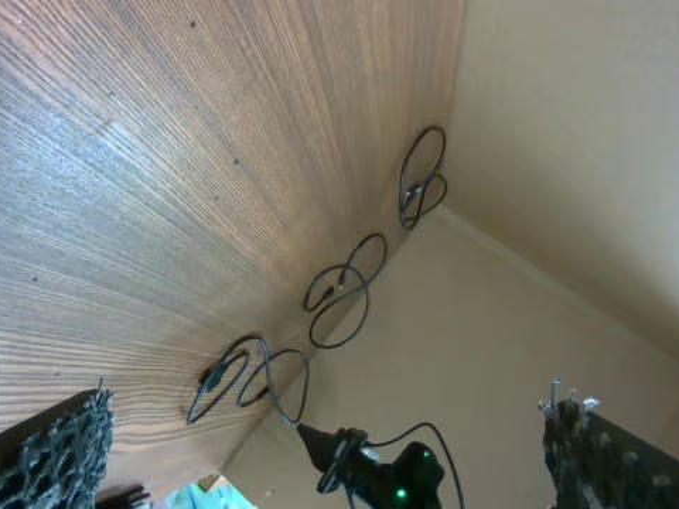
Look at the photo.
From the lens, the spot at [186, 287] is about 16.2 in away.
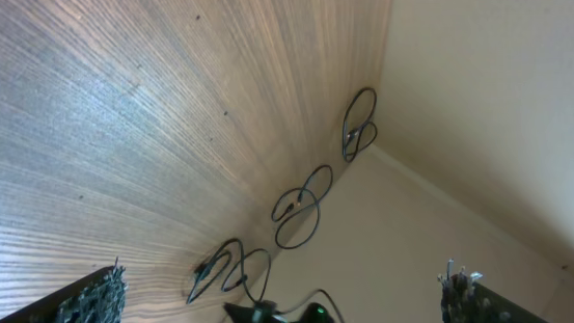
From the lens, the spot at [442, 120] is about 28.2 in away.
